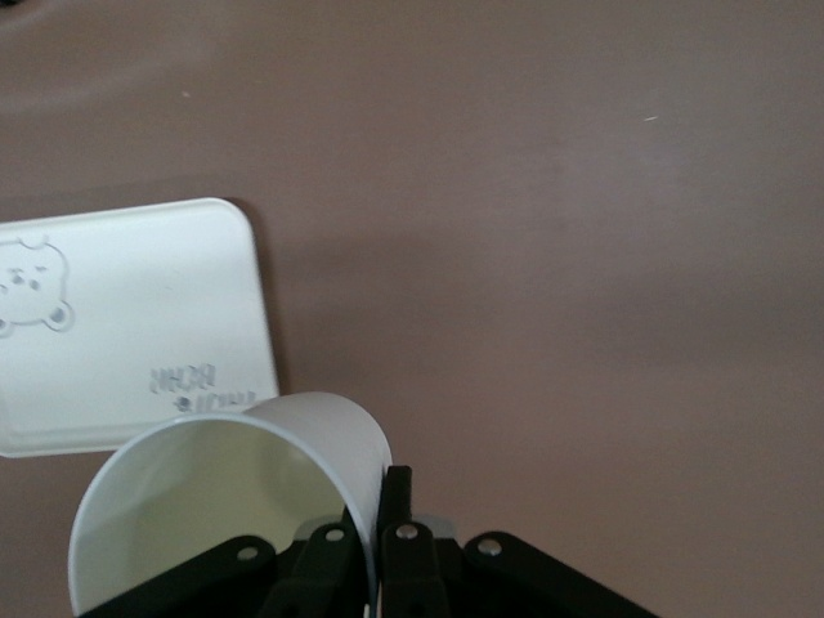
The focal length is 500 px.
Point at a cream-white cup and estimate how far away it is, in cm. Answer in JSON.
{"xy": [204, 479], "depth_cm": 16.9}
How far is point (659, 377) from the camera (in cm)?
42.5
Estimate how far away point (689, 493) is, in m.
0.441
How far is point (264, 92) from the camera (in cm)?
41.3
